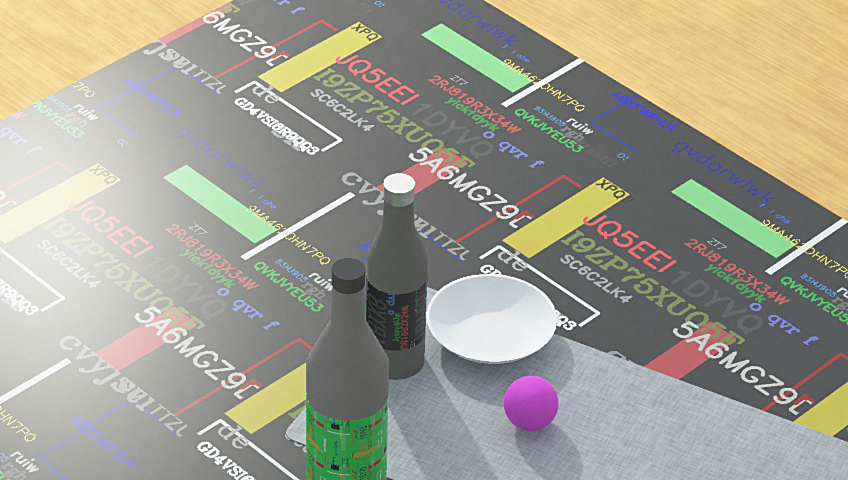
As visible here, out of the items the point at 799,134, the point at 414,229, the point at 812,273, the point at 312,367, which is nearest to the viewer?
the point at 312,367

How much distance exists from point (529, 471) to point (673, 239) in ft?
1.287

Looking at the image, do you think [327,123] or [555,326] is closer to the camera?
[555,326]

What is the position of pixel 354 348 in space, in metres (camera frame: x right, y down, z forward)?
(-0.063, 0.098, 2.519)

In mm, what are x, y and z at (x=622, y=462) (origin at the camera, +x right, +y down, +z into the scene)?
(194, 218, 2732)

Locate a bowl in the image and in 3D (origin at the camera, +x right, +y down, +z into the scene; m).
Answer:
[491, 318], at (0.070, 0.081, 2.882)

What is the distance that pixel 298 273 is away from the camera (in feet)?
9.635

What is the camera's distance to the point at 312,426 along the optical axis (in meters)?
2.582

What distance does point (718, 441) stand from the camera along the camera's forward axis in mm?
2758

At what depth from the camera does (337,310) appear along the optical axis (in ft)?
8.206

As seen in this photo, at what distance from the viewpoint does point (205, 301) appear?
2.899 metres

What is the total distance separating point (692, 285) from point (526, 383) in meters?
0.287

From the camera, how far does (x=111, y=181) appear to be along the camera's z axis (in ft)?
9.992

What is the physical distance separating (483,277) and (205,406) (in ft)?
1.077

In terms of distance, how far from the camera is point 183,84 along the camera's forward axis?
3.182 meters

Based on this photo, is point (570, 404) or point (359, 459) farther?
point (570, 404)

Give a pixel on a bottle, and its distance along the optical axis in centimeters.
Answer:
(347,388), 252.9 centimeters

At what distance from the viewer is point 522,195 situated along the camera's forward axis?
3045mm

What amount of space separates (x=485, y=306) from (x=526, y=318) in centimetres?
4.6
